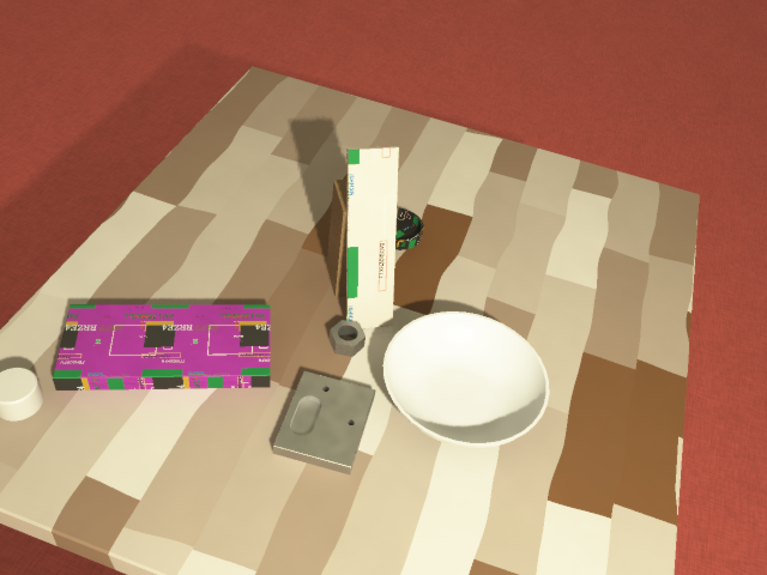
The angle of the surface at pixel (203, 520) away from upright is 90 deg.
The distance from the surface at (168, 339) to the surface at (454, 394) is 285 millimeters.
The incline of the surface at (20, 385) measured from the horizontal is 0 deg.
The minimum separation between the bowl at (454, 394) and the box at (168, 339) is 108 millimeters.
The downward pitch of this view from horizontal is 46 deg.
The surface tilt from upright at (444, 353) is 60 deg.
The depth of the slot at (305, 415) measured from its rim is 6 millimeters.
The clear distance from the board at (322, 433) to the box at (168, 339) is 27 millimeters.
